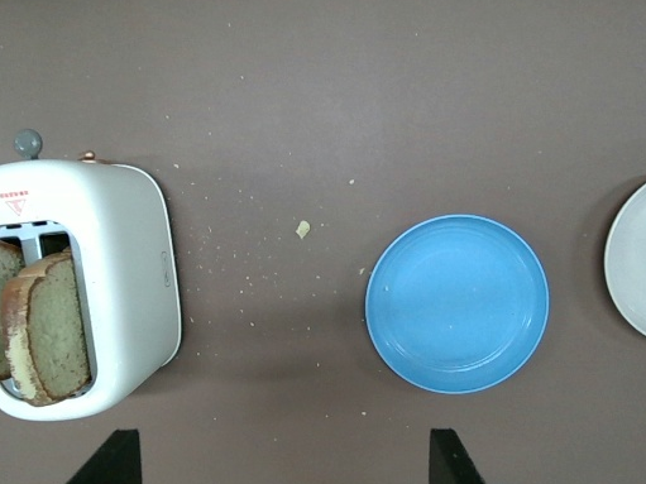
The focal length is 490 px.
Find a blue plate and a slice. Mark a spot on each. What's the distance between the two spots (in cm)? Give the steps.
Blue plate: pixel (458, 293), depth ≈ 55.0 cm
Slice: pixel (42, 321), depth ≈ 35.4 cm
Difference across the image ≈ 35.8 cm
Depth difference = 55.0 - 35.4 = 19.6 cm
Total distance = sqrt(difference across the image^2 + depth difference^2) = sqrt(35.8^2 + 19.6^2) = 40.8 cm
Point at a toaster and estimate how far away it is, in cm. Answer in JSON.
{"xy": [95, 207], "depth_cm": 40.1}
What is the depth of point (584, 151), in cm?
53.2
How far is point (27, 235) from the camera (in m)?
0.404
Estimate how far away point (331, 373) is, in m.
0.570
